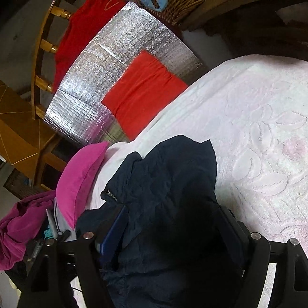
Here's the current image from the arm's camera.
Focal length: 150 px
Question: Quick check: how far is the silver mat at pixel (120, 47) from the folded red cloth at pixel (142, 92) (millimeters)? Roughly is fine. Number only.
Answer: 330

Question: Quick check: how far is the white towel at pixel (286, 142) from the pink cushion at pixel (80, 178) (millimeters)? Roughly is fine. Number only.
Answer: 627

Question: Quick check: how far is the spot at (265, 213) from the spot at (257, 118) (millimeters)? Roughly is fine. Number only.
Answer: 167

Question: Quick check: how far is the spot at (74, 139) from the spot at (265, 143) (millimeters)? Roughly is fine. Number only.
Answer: 1116

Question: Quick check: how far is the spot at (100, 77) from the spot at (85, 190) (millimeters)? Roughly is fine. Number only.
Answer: 640

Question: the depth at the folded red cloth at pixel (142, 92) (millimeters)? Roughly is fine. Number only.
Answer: 678

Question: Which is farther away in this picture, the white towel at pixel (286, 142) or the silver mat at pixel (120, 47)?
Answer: silver mat

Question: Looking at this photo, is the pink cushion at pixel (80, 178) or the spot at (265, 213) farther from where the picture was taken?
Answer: pink cushion at pixel (80, 178)

